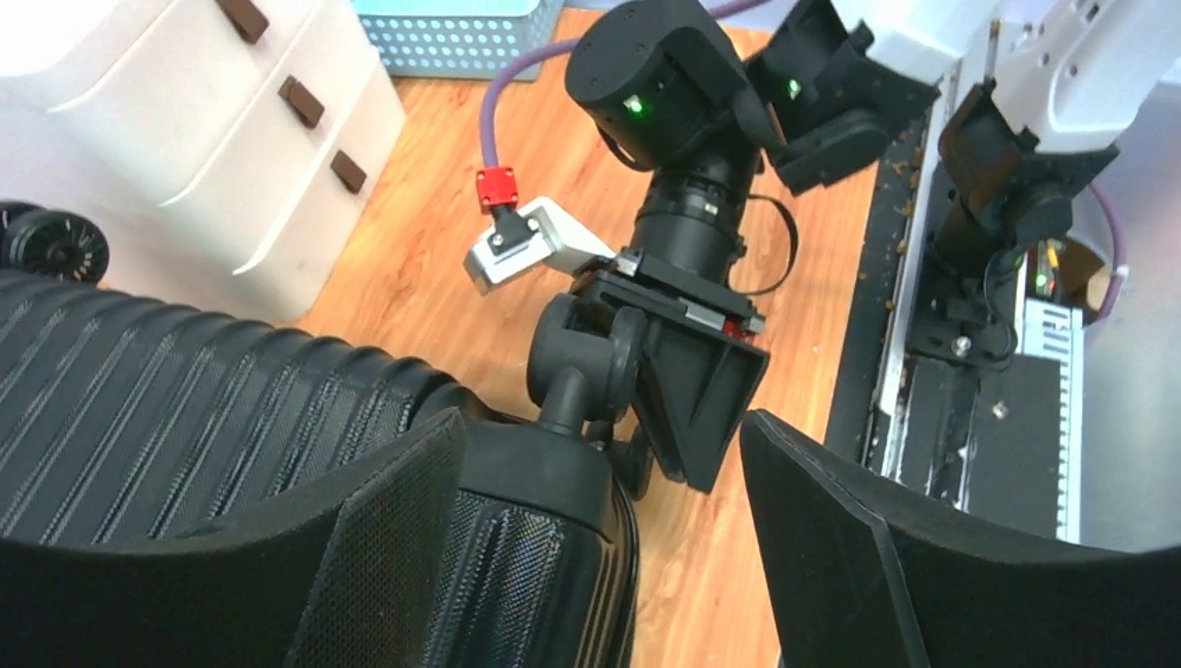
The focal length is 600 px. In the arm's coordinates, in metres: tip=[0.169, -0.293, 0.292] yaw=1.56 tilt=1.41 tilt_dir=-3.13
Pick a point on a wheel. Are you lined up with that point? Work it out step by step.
Wheel: at (55, 244)
Spot straight below the gripper: (639, 541)
Error right in the image: about -0.324 m
Error up in the image: about 0.151 m
Image right, in the arm's axes = (cos(yaw), sin(yaw)) = (cos(1.56), sin(1.56)) = (0.011, 1.000)
Image up, in the arm's axes = (-sin(yaw), cos(yaw)) = (-1.000, 0.011)
Move = error right * image right + error up * image up = -0.324 * (0.011, 1.000) + 0.151 * (-1.000, 0.011) = (-0.155, -0.322) m
New position = tip + move = (0.169, -0.293) + (-0.155, -0.322) = (0.014, -0.615) m
Length of the move = sqrt((-0.155)^2 + (-0.322)^2) = 0.357 m
Lined up (within 0.02 m)? 0.357 >= 0.02, so no
